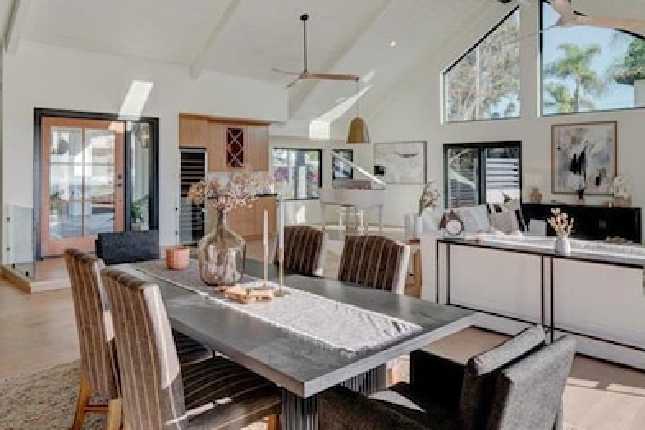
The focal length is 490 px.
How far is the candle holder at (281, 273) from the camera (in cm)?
264.1
